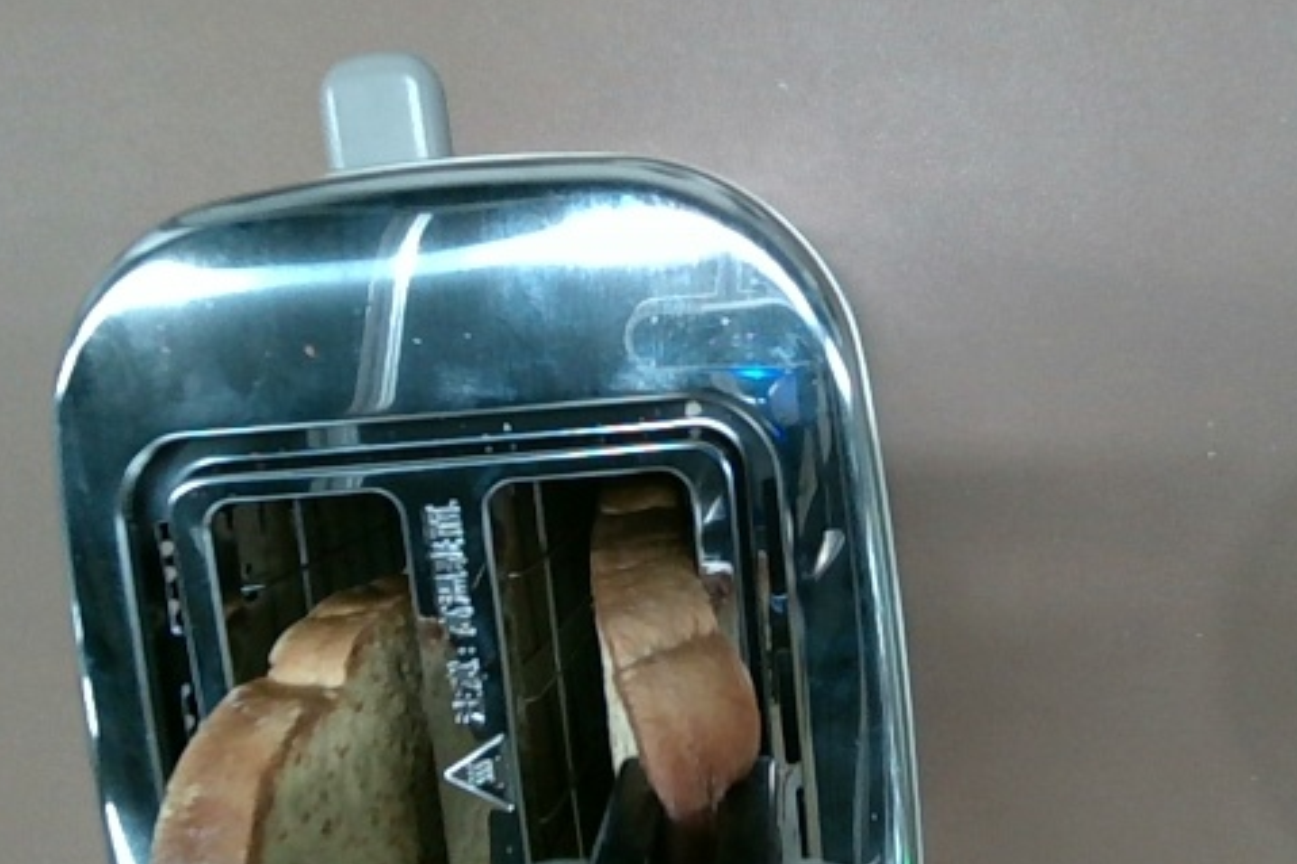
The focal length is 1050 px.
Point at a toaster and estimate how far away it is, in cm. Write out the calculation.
Location: (383, 369)
Opposite edges: (67, 537), (882, 467)
Size in pixels = sqrt((882 - 67)^2 + (537 - 467)^2) = 818 px
True size: about 14.9 cm
Depth = focal length * true size / size in pixels = 1050 * 14.9 / 818 = 19.1 cm
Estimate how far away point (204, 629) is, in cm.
19.1
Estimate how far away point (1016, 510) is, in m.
0.359
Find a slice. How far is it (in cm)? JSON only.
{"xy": [299, 816], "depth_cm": 16.2}
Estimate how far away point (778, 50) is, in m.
0.345
